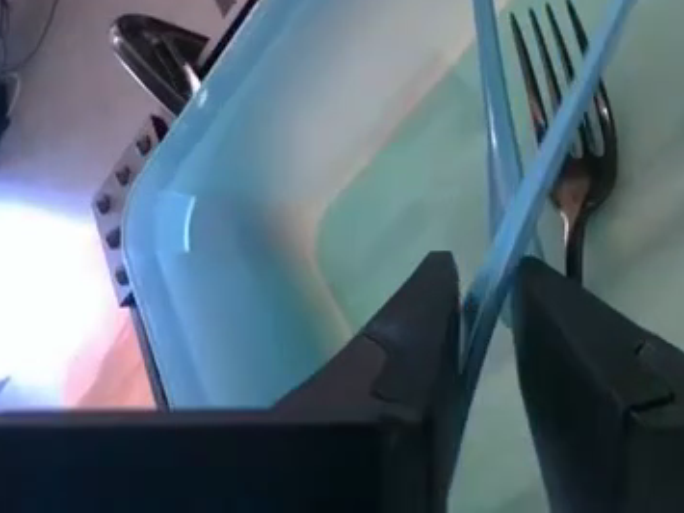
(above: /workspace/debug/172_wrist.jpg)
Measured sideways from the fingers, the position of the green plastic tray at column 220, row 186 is 7.7 cm to the left.
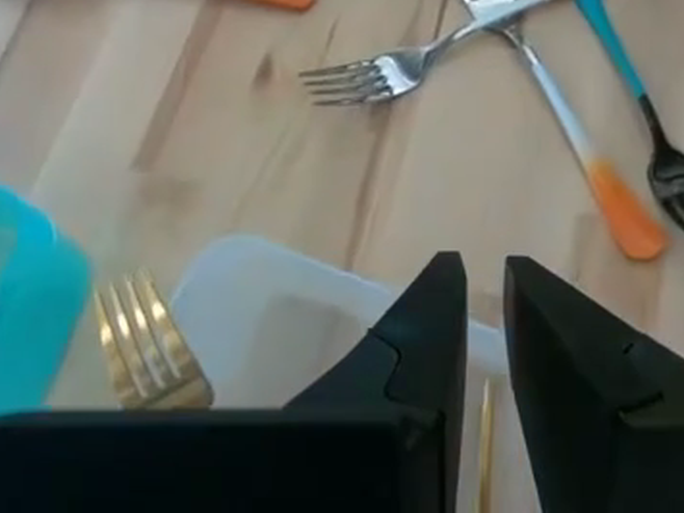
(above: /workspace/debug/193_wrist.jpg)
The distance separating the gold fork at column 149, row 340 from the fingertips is 15.0 cm.
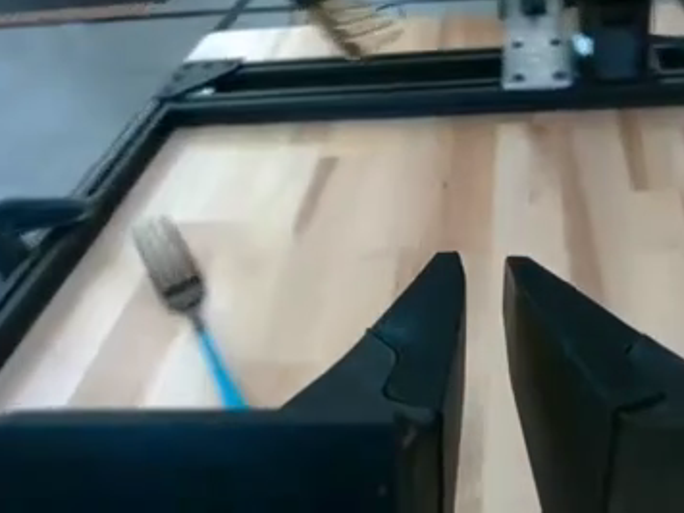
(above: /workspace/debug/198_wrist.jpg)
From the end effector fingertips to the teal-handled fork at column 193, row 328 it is 29.1 cm.
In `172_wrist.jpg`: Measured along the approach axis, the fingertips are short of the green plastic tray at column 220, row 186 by 9.0 cm.
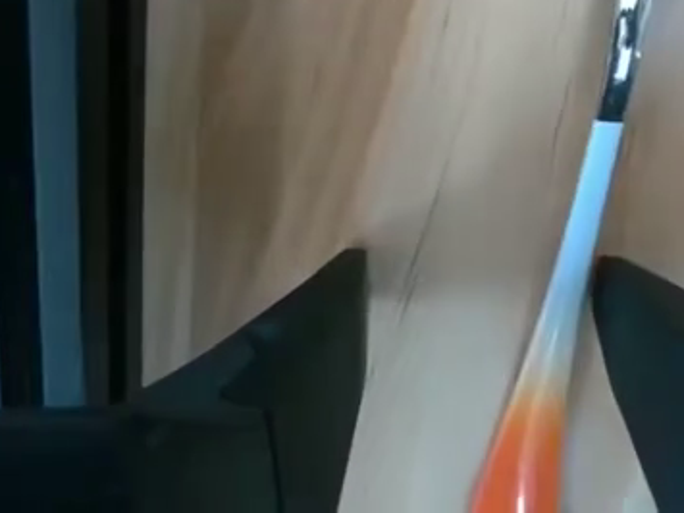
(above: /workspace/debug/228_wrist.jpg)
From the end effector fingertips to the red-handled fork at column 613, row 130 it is 3.4 cm.
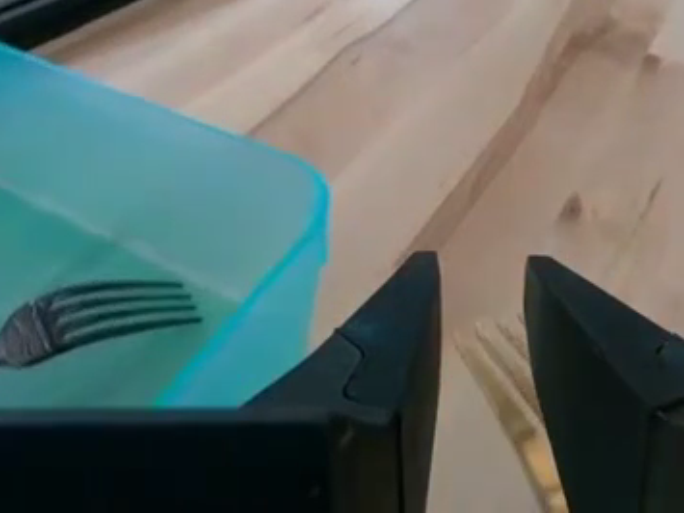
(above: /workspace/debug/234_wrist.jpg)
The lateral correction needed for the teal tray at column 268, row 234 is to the left.
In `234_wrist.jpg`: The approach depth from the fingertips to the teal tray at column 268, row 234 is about 7.3 cm.
